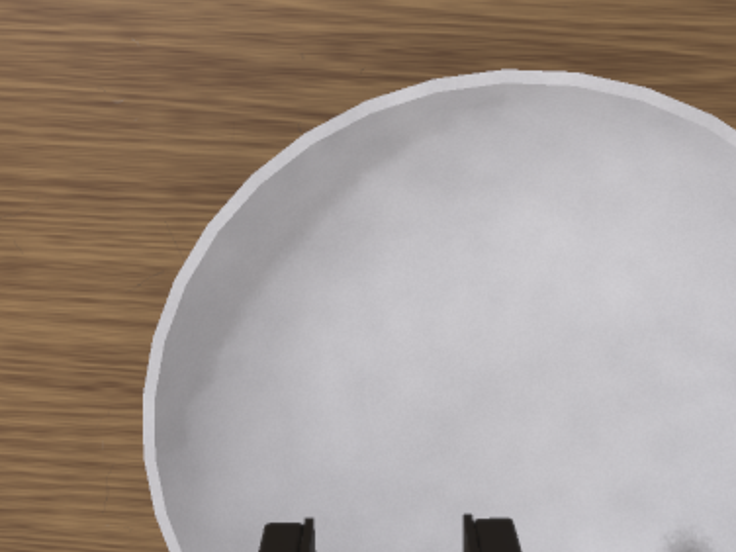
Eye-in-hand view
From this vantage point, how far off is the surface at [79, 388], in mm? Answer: About 248 mm from the camera.
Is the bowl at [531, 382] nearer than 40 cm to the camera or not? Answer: yep
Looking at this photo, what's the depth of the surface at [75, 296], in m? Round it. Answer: Looks like 0.24 m.
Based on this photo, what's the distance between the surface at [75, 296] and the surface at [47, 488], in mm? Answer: My estimate is 64 mm.
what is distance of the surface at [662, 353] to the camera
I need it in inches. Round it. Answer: I'd say 9 in.
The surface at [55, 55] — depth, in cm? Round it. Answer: 22 cm or so.
